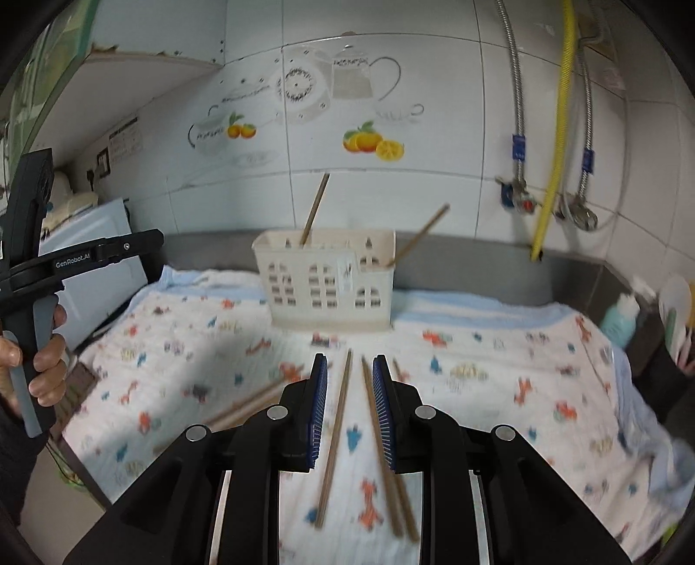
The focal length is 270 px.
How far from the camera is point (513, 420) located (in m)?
0.250

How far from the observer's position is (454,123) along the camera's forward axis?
13.09 inches

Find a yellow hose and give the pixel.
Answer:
(562,130)

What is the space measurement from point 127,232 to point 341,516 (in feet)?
2.304

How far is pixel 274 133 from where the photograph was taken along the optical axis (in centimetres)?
39.7

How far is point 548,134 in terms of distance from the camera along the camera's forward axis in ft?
0.937

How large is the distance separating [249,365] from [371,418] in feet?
0.609

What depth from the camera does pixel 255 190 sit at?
465 mm

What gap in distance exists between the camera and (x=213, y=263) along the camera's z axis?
0.547 metres

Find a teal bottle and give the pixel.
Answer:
[621, 317]

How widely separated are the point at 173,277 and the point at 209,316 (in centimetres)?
21.8

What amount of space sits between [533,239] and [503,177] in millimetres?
131

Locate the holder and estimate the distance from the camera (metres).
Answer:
[325, 278], 0.356 metres

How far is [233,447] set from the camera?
0.063 metres

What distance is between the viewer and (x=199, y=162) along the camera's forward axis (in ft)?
1.469

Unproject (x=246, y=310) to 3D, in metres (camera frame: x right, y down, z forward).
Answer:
(-0.183, 0.027, 0.465)

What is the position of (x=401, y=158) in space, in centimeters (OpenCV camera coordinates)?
(8.8, -22.2, 38.6)

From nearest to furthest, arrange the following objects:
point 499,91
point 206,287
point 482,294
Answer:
point 499,91 < point 482,294 < point 206,287

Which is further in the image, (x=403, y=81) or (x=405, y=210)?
(x=405, y=210)

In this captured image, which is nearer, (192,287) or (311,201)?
(311,201)
